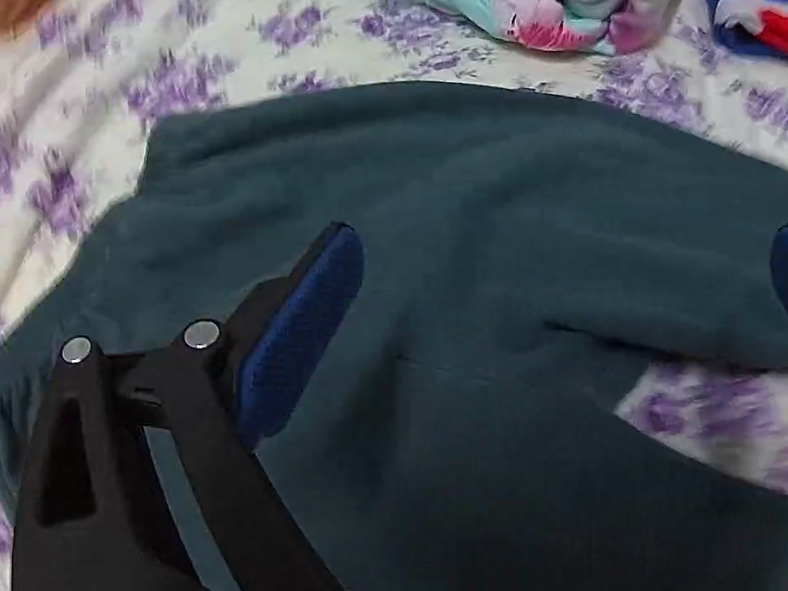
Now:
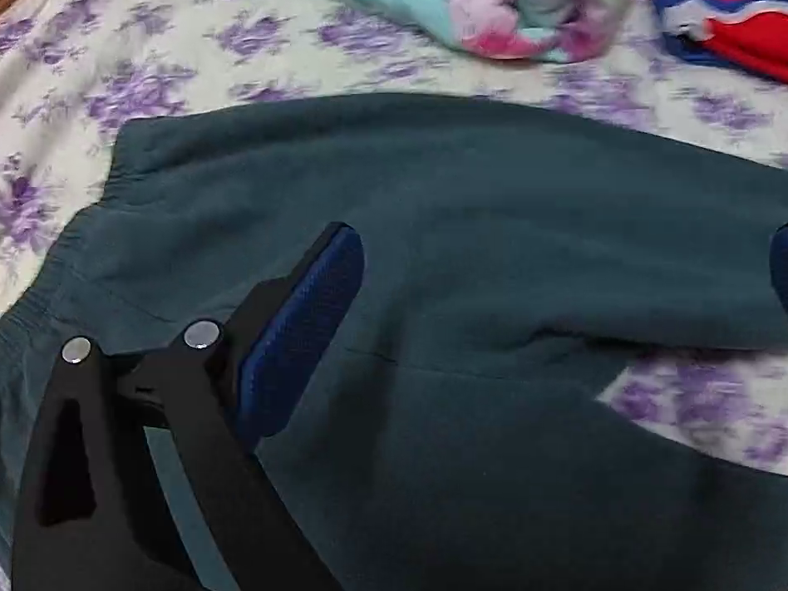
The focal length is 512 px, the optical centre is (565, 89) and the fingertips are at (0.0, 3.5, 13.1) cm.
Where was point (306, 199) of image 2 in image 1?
[334, 194]
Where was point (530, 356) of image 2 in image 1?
[546, 360]
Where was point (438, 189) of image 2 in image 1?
[464, 185]
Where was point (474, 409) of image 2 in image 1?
[489, 415]
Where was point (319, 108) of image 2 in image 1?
[352, 101]
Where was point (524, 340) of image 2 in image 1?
[541, 343]
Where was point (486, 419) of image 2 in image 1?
[500, 426]
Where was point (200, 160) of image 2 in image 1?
[232, 152]
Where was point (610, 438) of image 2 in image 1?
[623, 448]
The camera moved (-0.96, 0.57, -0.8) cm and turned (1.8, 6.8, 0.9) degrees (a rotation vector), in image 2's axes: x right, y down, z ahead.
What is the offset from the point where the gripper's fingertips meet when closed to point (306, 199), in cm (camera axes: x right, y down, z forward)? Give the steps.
In image 1: (334, 194)
Lens distortion: too large to triangulate
Estimated depth ≈ 18.9 cm
Right of the camera ≈ -10.7 cm
Down from the camera ≈ 4.6 cm
Offset = (right, down, depth) - fingertips = (-10.7, 4.6, 18.9) - (0.0, 3.5, 13.1) = (-10.7, 1.1, 5.8) cm
Between the fingers? no
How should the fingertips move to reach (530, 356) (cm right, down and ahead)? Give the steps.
In image 1: (546, 360)
Lens distortion: too large to triangulate
Estimated depth ≈ 16.7 cm
Right of the camera ≈ -1.2 cm
Down from the camera ≈ 9.7 cm
Offset = (right, down, depth) - fingertips = (-1.2, 9.7, 16.7) - (0.0, 3.5, 13.1) = (-1.2, 6.2, 3.6) cm
Between the fingers? no
